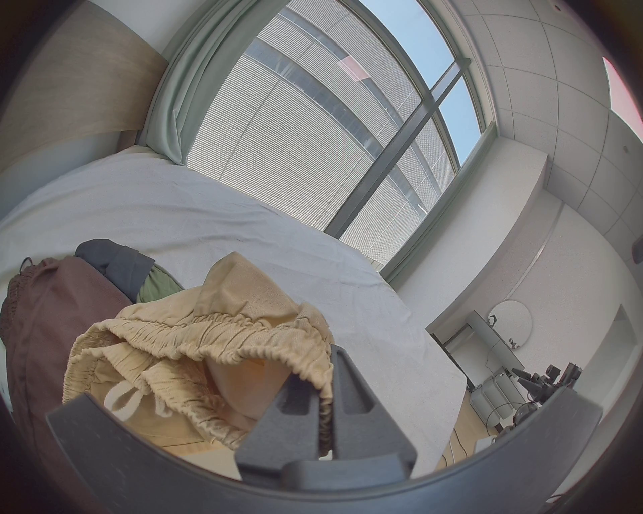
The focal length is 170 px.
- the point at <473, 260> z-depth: 154 cm
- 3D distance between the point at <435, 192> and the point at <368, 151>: 111 cm
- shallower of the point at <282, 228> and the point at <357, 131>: the point at <282, 228>
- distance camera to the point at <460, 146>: 153 cm
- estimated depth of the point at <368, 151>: 133 cm
